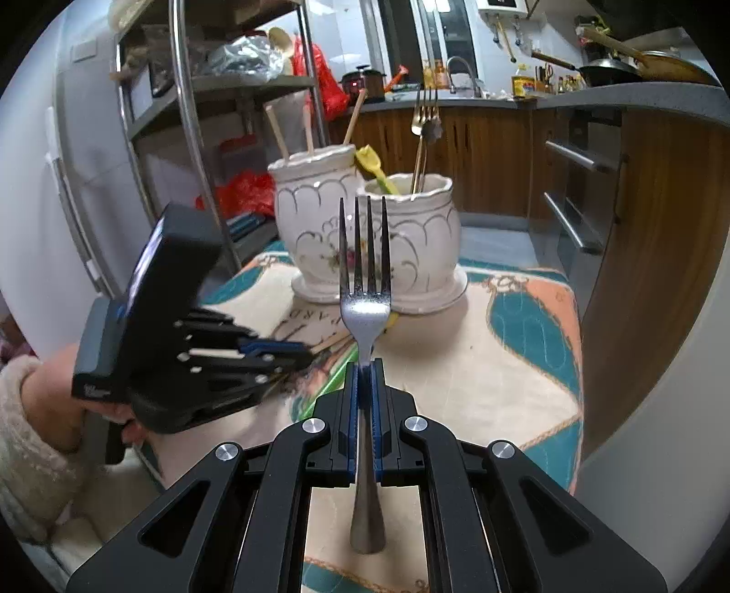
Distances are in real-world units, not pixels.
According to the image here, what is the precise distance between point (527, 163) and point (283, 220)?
5.061 ft

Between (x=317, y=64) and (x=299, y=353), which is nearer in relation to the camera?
(x=299, y=353)

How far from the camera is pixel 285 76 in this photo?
1.995 feet

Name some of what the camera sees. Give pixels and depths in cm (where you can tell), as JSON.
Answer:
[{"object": "steel fork", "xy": [365, 310], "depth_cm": 13.9}, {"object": "fluffy cream sleeve", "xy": [23, 438]}]

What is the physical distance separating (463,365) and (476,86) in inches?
78.77

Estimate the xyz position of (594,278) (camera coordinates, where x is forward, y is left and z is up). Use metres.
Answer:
(0.514, -0.556, 0.057)

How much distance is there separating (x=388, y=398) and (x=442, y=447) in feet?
0.098

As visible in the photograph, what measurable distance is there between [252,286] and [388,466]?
0.331 m

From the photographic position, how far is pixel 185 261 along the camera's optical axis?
100mm

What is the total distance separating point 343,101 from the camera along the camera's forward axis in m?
1.245

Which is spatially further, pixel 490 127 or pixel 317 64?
pixel 490 127

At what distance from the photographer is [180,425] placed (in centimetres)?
11.3

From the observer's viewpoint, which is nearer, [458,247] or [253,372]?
[253,372]

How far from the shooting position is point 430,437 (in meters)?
0.072

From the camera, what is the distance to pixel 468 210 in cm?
153.9

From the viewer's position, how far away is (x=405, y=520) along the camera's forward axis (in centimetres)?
12.1

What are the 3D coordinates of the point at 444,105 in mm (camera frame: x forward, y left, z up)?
(1204, -423, 1054)

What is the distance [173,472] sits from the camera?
0.148 metres
